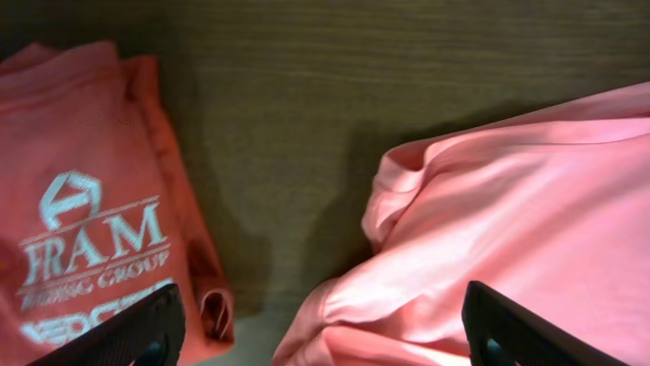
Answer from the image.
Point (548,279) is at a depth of 0.22 metres.
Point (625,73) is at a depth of 0.21 metres.
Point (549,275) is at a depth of 0.22 metres.
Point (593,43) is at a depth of 0.21 metres.
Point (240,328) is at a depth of 0.24 metres.
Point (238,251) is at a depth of 0.23 metres.
